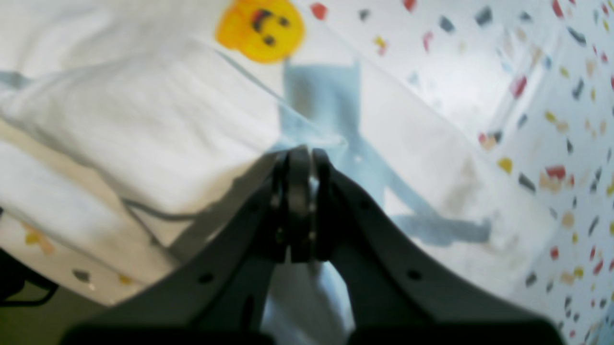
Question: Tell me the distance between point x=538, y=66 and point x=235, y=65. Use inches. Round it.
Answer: roughly 7 inches

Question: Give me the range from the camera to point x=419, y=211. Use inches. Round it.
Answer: roughly 6 inches

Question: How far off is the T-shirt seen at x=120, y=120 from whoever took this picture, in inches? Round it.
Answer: roughly 5 inches

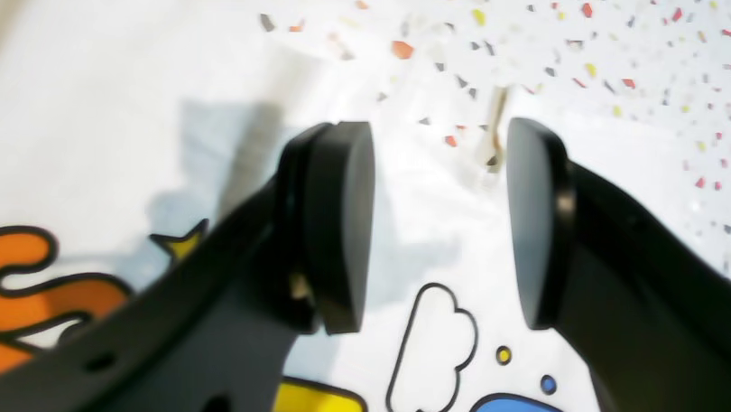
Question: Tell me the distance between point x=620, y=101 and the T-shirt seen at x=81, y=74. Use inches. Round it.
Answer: roughly 13 inches

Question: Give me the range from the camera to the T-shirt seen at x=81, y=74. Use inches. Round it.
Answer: roughly 9 inches

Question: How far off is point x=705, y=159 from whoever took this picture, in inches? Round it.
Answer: roughly 14 inches

